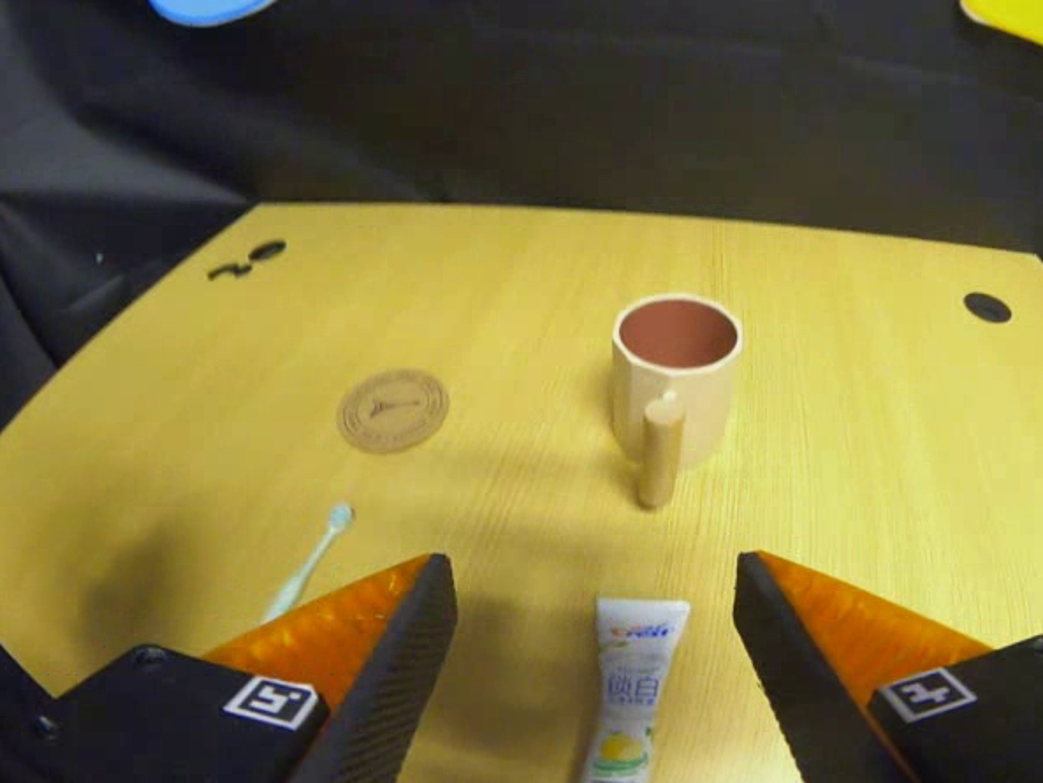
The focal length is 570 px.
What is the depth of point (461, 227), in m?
0.67
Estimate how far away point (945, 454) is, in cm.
33.2
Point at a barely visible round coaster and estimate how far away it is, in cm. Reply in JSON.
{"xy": [393, 407], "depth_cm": 41.7}
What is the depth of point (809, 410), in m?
0.39
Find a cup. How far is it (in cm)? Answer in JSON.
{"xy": [674, 328], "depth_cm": 36.4}
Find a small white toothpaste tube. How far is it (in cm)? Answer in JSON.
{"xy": [642, 623], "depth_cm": 25.3}
